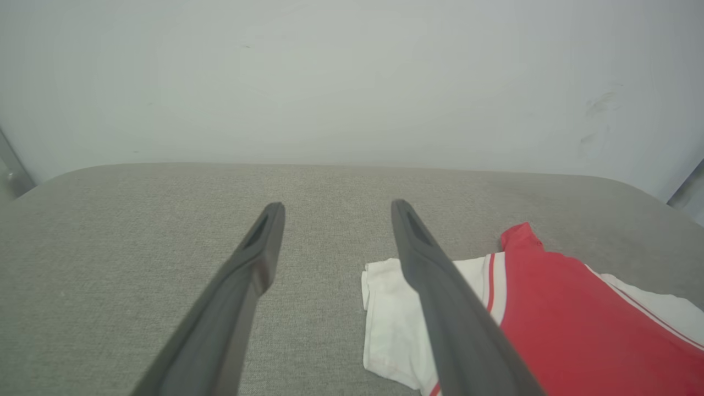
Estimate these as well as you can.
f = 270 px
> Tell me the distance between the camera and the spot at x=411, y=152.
0.666 m
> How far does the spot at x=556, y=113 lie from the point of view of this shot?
0.653 m
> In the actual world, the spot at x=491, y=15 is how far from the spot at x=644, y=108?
0.544 m
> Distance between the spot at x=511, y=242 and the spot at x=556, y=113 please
0.567 m
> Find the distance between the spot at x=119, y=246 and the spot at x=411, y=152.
0.575 m
